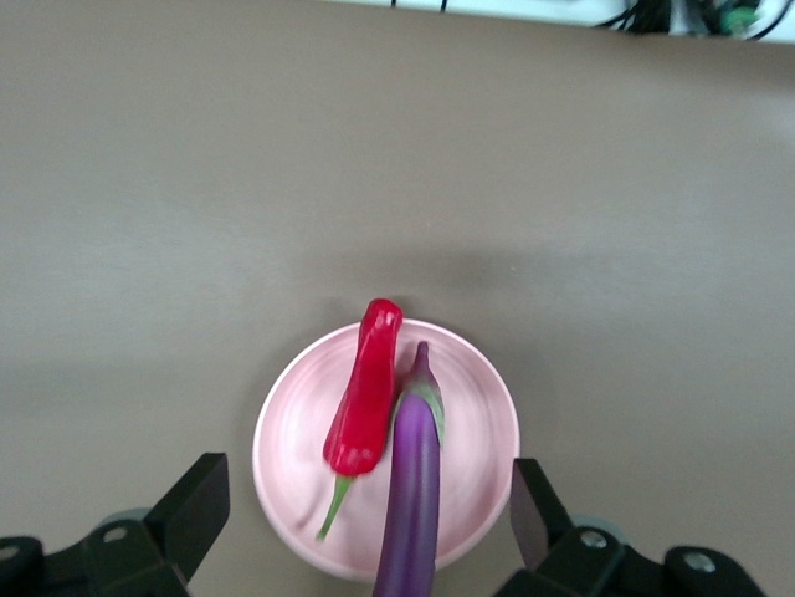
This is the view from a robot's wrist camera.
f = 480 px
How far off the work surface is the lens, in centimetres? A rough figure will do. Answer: ~37 cm
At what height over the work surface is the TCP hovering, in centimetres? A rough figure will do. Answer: ~21 cm
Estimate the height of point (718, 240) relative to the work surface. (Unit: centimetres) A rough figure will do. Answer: ~0 cm
